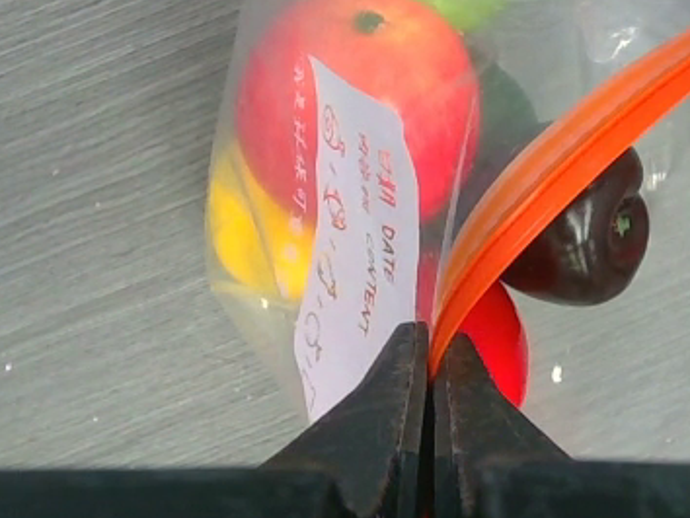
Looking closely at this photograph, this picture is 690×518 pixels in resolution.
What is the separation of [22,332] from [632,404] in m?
0.294

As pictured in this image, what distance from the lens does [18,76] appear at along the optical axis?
343 millimetres

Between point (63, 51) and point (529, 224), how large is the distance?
28.1cm

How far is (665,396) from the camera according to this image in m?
0.375

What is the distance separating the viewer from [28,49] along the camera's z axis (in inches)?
13.40

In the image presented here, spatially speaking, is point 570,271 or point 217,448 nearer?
point 570,271

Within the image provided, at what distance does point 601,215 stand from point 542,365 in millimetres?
135

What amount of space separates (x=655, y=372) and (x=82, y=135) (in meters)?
0.293

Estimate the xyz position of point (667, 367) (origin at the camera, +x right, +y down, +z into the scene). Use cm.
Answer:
(16.3, 5.5, 37.1)

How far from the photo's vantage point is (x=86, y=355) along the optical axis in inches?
14.53

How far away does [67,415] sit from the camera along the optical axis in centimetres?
37.5

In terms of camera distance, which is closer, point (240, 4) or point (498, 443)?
point (498, 443)

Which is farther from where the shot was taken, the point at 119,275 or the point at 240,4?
the point at 119,275

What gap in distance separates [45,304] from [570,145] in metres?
0.302

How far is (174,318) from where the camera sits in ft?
1.199

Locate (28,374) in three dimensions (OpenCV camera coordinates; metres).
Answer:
(-0.145, 0.053, 0.371)

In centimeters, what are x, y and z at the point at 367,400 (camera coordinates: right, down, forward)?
(0.3, 1.9, 10.4)

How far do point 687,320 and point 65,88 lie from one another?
1.014 feet

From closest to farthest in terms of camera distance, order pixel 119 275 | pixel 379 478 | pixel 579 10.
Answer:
1. pixel 379 478
2. pixel 579 10
3. pixel 119 275

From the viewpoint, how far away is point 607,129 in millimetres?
116

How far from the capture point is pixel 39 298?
363 millimetres

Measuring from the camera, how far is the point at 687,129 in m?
0.346

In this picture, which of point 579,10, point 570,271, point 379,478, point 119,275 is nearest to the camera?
point 379,478
